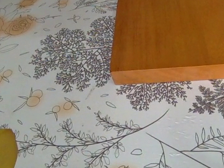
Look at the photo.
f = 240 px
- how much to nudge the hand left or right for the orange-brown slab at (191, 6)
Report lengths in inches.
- Approximately 1.9 inches to the right.
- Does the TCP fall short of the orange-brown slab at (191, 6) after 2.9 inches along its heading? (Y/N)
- Y.
